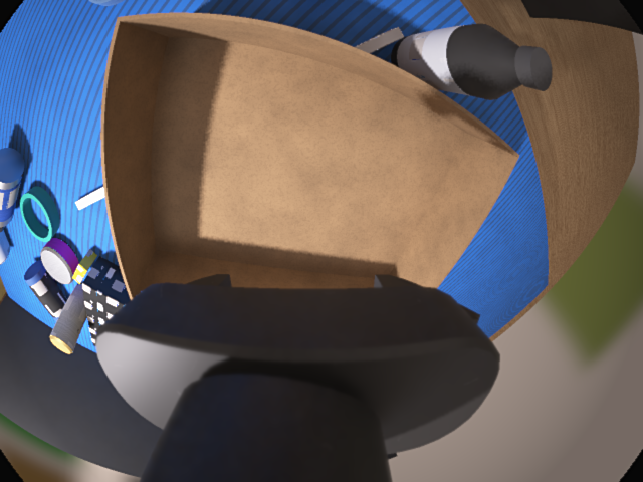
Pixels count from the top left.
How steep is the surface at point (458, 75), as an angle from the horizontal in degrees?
90 degrees

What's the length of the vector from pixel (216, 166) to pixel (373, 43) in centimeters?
20.8 cm

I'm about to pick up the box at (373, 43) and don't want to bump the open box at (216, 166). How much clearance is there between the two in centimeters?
0.7 cm

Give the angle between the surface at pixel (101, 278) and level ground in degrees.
90 degrees

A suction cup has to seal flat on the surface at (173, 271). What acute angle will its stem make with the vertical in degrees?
90 degrees

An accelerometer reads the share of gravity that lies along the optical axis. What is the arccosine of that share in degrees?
38 degrees

